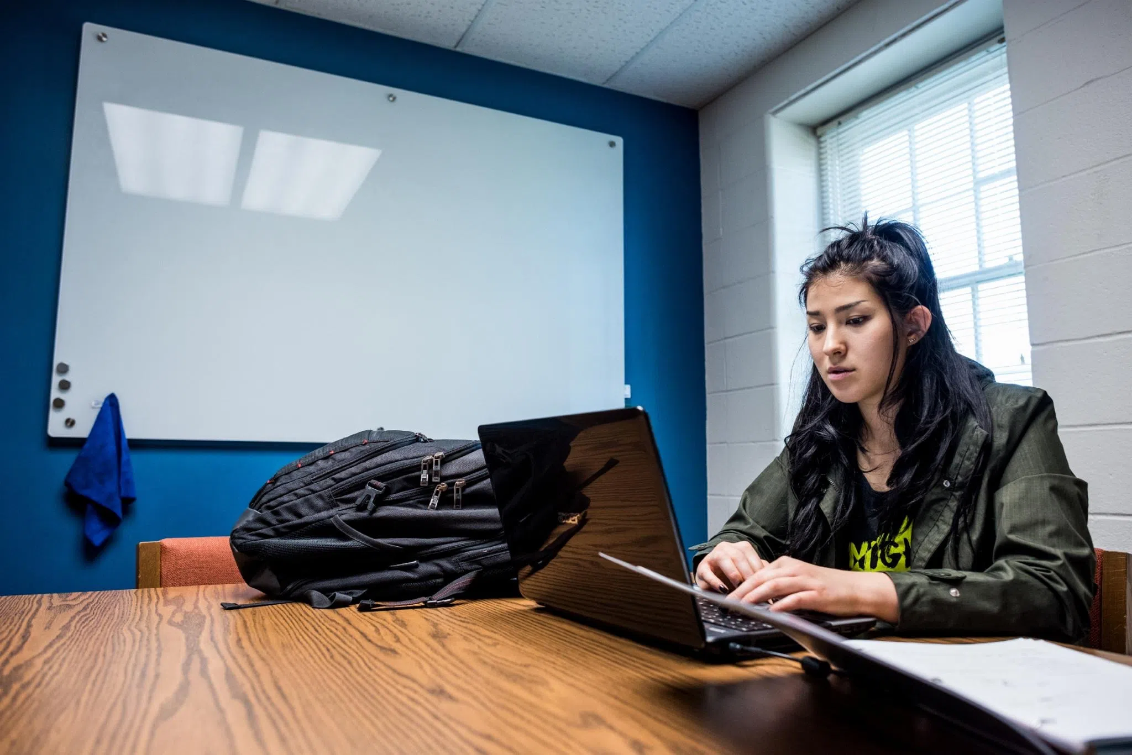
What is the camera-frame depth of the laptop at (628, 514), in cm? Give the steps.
Opposite edges: (479, 428), (789, 643)
True span across the line of sight ≈ 37.8 cm
Span in pixels = sqrt((789 - 479)^2 + (643 - 428)^2) = 377 px
Focal length ≈ 780 px
Distance from the camera = focal length * true span / span in pixels = 780 * 37.8 / 377 = 78.2 cm
